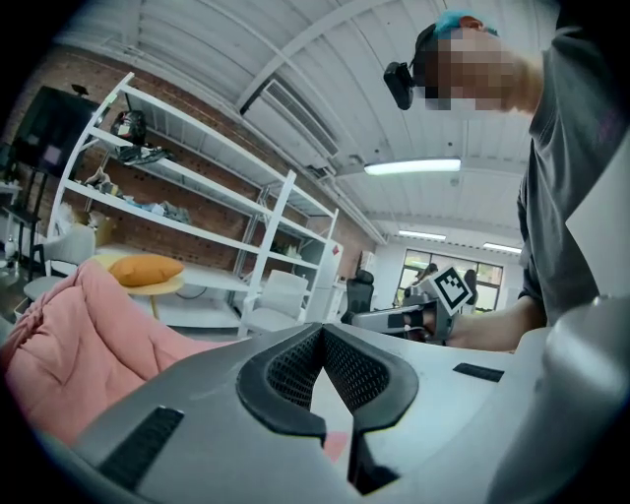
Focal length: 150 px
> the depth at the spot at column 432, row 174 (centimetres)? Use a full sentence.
Relative to the camera, the spot at column 432, row 174 sits at a depth of 189.7cm.
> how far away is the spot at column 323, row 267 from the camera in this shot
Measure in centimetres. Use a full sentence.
In this image, the depth of the spot at column 323, row 267 is roughly 247.5cm.
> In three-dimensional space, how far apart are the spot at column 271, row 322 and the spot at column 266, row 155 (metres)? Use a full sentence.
In the real scene, the spot at column 271, row 322 and the spot at column 266, row 155 are separated by 2.288m, point to point.
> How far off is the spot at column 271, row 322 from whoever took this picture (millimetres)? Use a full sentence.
The range from the camera to the spot at column 271, row 322 is 1303mm.
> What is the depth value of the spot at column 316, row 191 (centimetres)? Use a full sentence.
The depth of the spot at column 316, row 191 is 292.0cm.
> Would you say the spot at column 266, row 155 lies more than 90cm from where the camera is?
Yep.
